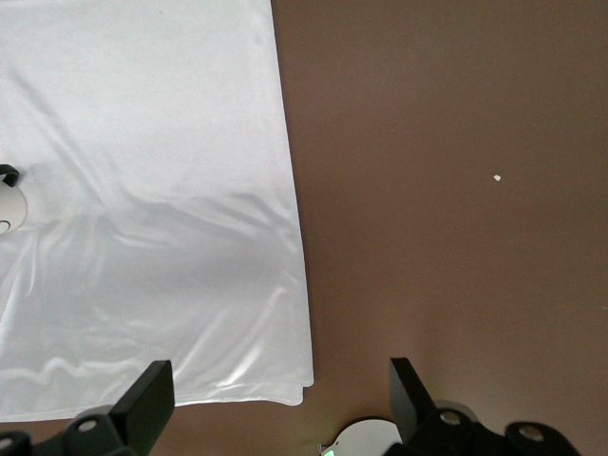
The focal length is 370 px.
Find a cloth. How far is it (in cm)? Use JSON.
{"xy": [155, 249], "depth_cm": 58.2}
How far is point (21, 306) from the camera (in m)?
0.611
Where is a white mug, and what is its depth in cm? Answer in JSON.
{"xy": [13, 208], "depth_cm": 54.5}
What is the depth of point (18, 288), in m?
0.601
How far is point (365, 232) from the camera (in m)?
0.572
